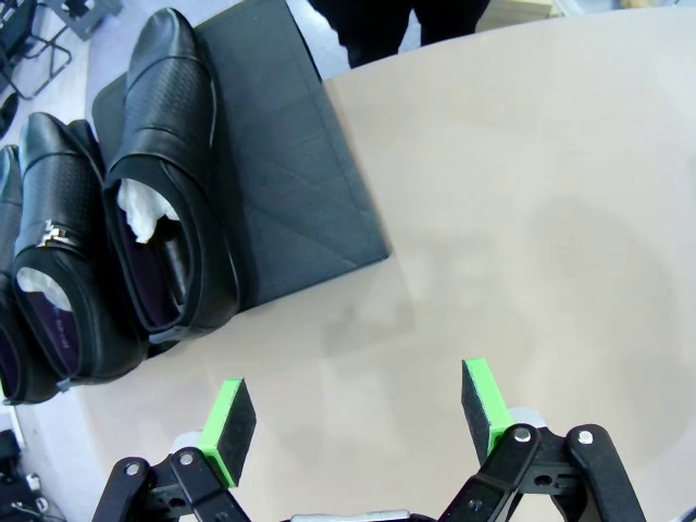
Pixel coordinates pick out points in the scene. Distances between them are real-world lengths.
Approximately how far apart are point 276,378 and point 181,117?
0.26 meters

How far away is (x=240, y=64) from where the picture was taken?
0.29 metres

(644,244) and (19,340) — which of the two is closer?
(19,340)

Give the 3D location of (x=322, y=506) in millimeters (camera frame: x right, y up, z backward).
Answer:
(-29, -249, -359)

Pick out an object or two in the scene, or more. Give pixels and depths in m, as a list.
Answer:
- stand (288,163): 0.299 m

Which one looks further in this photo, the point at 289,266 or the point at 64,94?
the point at 64,94

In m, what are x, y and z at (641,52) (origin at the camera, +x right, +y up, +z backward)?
(0.333, 0.246, -0.314)

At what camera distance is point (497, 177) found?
34.5cm

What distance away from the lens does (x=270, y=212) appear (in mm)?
309

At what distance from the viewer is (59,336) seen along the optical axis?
0.28 m

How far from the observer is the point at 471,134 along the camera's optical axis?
35.2 cm

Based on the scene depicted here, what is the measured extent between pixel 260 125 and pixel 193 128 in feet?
0.20

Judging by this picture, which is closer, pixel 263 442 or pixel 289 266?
pixel 289 266

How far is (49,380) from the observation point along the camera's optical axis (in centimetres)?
31.2

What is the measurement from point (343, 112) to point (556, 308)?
0.28m

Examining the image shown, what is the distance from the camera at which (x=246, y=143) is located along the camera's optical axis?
0.986 ft

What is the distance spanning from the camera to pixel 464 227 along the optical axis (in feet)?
1.15

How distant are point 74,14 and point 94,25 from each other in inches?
6.49
